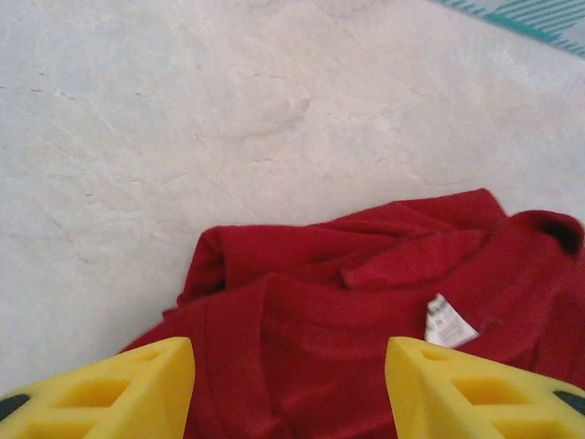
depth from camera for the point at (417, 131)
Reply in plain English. About 9.5 inches.
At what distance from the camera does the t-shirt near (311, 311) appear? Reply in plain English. 5.4 inches from the camera.
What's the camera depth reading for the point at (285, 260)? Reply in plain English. About 5.9 inches.
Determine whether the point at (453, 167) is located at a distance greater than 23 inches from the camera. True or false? False.
